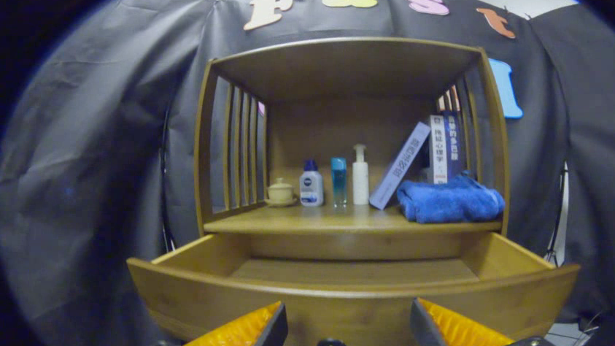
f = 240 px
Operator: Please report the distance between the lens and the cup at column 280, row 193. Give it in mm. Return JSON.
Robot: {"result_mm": 651}
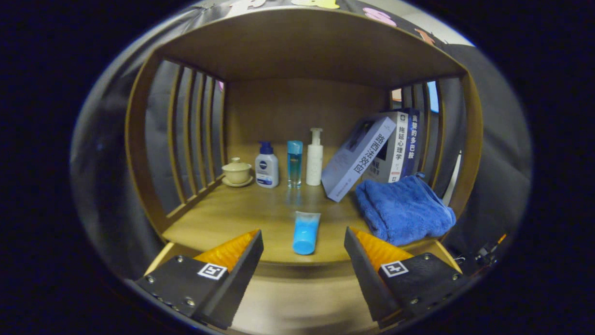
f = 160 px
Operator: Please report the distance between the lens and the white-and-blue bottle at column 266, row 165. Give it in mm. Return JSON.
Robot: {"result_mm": 399}
